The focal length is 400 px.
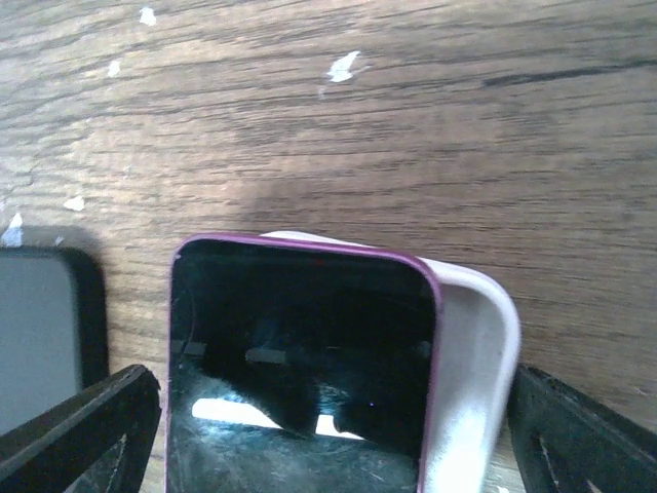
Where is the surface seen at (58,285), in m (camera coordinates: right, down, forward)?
(-0.098, 0.014, 0.145)

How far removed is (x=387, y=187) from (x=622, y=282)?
2.29 inches

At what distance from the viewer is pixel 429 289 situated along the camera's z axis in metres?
0.085

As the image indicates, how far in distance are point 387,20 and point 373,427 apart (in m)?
0.102

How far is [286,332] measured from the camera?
3.78 inches

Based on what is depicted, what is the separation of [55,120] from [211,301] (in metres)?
0.116

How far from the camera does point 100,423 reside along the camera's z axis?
2.83 inches

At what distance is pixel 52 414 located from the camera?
0.069 metres

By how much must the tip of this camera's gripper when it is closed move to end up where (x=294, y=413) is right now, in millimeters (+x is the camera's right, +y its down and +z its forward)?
(-9, 6, 2)

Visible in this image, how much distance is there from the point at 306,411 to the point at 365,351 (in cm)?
2.2

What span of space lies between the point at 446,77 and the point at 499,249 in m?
0.045

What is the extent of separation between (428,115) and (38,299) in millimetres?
153

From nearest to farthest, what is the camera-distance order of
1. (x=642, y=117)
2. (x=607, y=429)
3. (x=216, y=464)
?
1. (x=607, y=429)
2. (x=642, y=117)
3. (x=216, y=464)

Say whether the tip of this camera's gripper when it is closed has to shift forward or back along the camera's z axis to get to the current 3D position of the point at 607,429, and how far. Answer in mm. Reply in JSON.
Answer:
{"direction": "back", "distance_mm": 32}

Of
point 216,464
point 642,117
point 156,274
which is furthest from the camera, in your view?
point 156,274

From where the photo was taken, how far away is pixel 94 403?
0.073 m

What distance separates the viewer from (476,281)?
0.095 m

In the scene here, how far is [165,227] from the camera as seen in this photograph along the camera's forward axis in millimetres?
138

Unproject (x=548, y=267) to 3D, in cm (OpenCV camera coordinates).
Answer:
(5.2, 0.5, 9.3)

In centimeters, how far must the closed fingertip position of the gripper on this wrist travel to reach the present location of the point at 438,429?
3.1

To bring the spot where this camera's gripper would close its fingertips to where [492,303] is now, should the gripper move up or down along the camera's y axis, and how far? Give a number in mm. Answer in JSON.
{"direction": "up", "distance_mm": 21}

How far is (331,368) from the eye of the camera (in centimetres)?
9.3

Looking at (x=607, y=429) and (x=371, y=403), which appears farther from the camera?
(x=371, y=403)

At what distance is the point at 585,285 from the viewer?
91 mm

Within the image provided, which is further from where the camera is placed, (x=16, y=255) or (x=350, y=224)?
(x=16, y=255)

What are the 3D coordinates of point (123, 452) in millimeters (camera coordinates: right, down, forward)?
(-42, 43, 82)

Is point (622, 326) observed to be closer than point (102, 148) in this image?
Yes
